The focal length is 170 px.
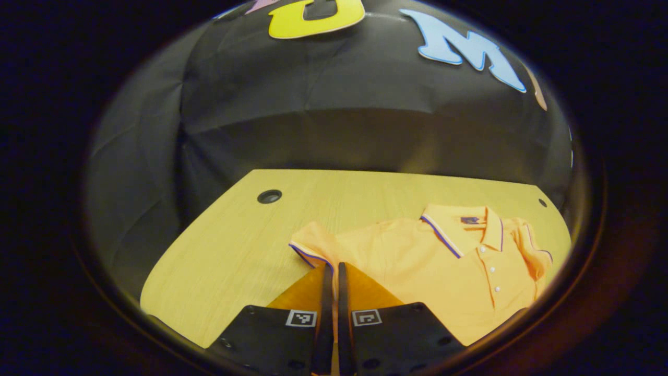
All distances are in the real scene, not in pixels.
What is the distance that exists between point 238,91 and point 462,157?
66.1 centimetres

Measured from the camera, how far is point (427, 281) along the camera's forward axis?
14.8 cm

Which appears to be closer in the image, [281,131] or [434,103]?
[434,103]

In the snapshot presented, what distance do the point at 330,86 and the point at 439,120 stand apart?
0.898ft

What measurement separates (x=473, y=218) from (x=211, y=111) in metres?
0.769

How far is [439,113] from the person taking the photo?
0.293m

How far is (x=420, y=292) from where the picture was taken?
138 mm

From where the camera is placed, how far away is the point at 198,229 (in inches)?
9.13

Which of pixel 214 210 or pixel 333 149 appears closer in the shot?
pixel 214 210

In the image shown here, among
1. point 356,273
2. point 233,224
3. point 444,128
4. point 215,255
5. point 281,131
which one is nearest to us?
point 356,273

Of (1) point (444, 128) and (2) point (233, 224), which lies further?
(1) point (444, 128)

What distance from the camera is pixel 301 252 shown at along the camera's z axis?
0.169m

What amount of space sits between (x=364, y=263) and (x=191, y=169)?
30.86 inches

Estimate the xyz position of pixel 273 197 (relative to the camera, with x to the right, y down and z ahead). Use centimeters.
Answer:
(-12.3, 1.2, 32.2)

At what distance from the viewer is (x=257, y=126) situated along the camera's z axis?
402 mm

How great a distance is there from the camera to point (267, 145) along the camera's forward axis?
43.8cm

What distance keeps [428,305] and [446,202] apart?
231mm

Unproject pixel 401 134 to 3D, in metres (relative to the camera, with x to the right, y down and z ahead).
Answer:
(0.158, -0.156, 0.353)

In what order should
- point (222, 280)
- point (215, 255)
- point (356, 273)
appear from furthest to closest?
point (215, 255) → point (222, 280) → point (356, 273)

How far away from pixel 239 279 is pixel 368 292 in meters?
0.164

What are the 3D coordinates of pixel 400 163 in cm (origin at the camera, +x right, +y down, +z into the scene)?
(16.8, -8.5, 39.9)

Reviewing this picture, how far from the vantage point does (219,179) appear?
54.9cm

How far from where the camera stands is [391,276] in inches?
6.49
